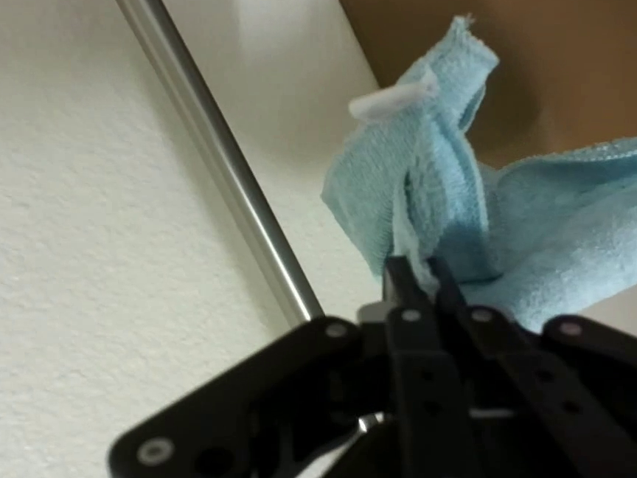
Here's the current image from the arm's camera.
Distance from camera: which is greater, the blue cloth seen at (585, 227) or the spot at (155, 210)? Tell me briefly.
The spot at (155, 210) is more distant.
Is the spot at (598, 448) nearer to the camera than the spot at (552, 290), or the other way round? Tell me briefly.
That would be the spot at (598, 448).
how far is it the spot at (155, 210) to the white tag seen at (388, 101)
Tell me briefly.
Straight line: 7.6 inches.
